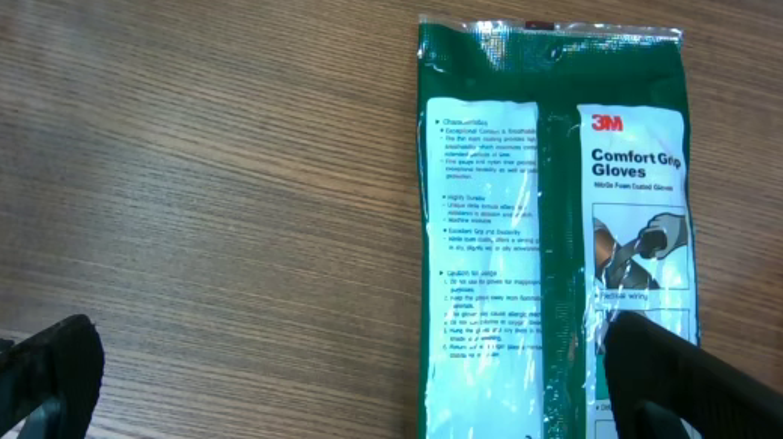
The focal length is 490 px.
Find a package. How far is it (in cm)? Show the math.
Position in the image: (554, 128)
Edges: (425, 228), (690, 226)
Apparent size = √((690 - 425)² + (228 - 226)²) = 265 px
True size ≈ 12.7 cm
Distance = focal length × true size / apparent size = 490 × 12.7 / 265 = 23.5 cm
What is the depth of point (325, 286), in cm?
22.8
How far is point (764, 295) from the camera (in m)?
0.239
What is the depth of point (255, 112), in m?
0.237
